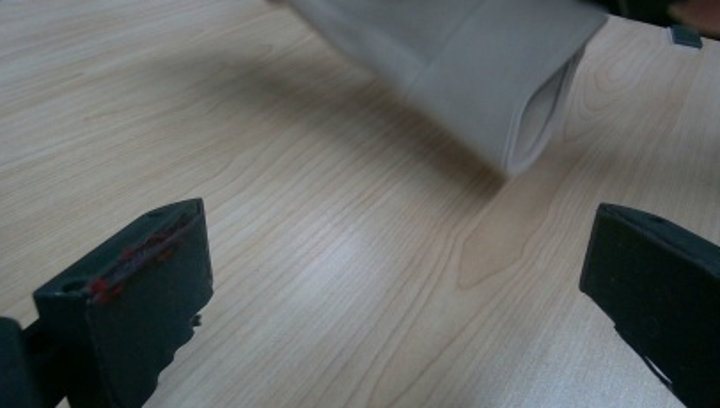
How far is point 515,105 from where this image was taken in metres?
0.159

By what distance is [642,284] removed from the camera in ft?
0.237

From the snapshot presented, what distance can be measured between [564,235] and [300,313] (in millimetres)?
121

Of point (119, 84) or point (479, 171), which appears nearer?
point (479, 171)

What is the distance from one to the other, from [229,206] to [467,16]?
136mm

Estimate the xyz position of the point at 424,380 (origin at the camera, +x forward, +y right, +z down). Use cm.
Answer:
(12.7, 2.1, 5.8)

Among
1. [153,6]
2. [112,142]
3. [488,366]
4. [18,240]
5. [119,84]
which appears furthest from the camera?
[153,6]

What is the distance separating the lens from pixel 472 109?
16.9cm

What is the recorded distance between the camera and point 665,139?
0.743 feet

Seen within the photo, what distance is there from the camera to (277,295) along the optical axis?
0.485ft

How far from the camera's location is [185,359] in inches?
5.11

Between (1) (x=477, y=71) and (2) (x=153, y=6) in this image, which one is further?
(2) (x=153, y=6)

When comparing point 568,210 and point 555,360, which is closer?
point 555,360

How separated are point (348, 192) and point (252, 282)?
0.064m

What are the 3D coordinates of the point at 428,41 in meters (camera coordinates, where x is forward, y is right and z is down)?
(0.174, 0.031, -0.074)

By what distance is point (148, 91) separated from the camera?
0.249 metres

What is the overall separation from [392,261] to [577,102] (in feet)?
0.607

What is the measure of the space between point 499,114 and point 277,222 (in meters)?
0.107

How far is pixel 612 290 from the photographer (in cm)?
7.9

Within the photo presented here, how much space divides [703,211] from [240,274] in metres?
0.218

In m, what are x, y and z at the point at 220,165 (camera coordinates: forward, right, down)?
(0.200, -0.072, -0.020)

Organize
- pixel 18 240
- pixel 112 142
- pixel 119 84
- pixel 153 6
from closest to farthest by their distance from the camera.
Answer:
pixel 18 240 < pixel 112 142 < pixel 119 84 < pixel 153 6

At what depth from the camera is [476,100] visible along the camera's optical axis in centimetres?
16.7
